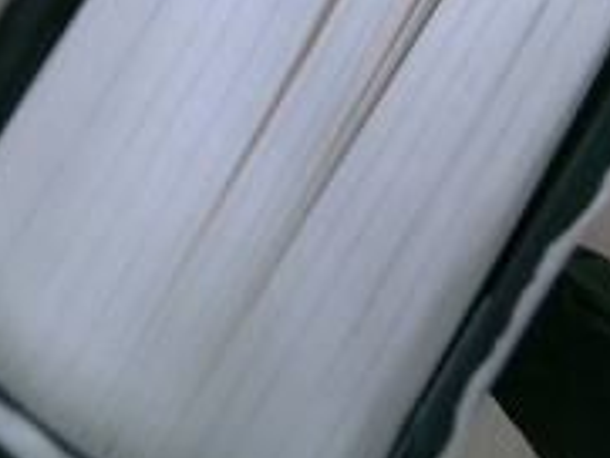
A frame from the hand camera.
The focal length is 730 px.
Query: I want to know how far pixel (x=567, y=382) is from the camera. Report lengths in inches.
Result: 3.4
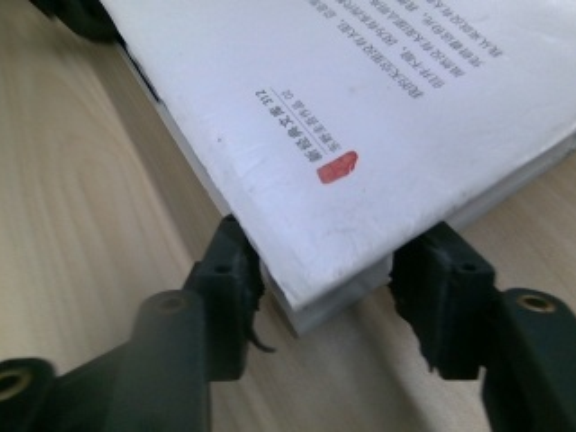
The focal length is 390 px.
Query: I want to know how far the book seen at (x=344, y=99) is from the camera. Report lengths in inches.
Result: 3.5
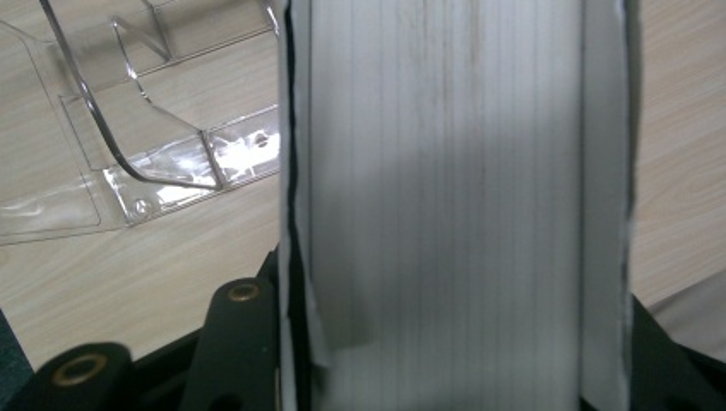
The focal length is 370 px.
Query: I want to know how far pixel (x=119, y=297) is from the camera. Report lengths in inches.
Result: 10.6
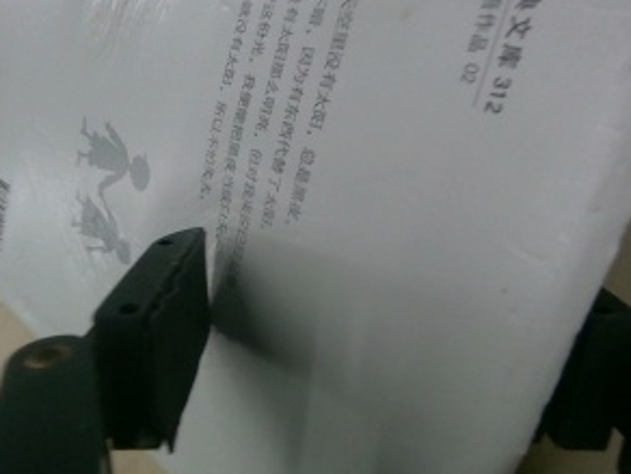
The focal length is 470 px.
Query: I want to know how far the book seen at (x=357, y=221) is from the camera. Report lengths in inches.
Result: 3.1
